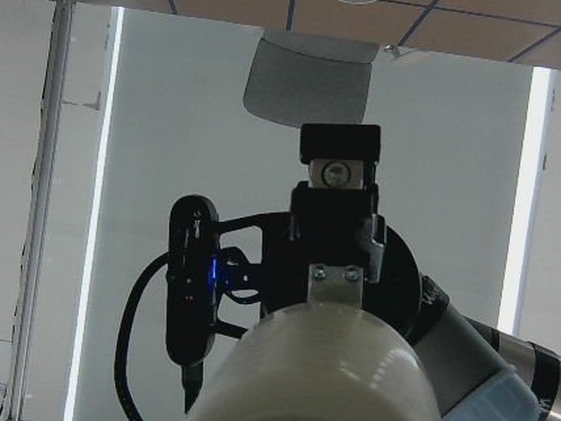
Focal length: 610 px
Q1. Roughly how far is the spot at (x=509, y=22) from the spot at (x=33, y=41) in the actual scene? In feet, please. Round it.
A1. ~6 ft

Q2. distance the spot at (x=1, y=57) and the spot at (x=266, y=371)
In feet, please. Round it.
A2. ~8 ft

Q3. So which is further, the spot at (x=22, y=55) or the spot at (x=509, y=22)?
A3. the spot at (x=22, y=55)

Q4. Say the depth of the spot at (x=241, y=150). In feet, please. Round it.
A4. ~8 ft

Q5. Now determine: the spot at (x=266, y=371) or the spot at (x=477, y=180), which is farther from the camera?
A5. the spot at (x=477, y=180)

